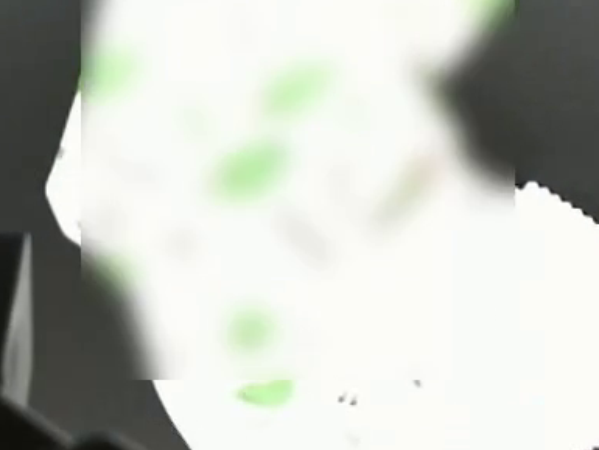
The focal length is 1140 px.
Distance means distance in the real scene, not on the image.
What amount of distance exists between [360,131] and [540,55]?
0.050m

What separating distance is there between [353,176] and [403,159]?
0.014 metres

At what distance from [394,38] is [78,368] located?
0.136m

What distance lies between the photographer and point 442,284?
33.1 cm

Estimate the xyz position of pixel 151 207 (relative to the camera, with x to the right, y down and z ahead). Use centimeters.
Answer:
(-4.2, -0.5, 31.8)

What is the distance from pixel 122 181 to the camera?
1.031ft

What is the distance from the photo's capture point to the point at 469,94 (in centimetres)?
31.1

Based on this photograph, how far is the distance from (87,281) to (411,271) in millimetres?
92

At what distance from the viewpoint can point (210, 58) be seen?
0.299 meters

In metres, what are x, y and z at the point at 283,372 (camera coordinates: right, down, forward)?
(-0.005, 0.043, 0.342)

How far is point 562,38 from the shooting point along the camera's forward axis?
0.305 m

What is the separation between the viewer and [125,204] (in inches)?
12.49

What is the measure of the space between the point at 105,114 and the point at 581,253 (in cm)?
13.5

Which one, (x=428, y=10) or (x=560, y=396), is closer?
(x=428, y=10)

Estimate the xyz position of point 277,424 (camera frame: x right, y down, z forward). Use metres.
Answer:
(-0.007, 0.059, 0.349)

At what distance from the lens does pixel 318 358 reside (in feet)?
1.114

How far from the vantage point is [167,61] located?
0.299 metres

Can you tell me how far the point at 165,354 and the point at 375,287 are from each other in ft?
0.212

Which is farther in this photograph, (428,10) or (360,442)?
(360,442)

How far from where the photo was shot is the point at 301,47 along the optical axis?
0.298 meters
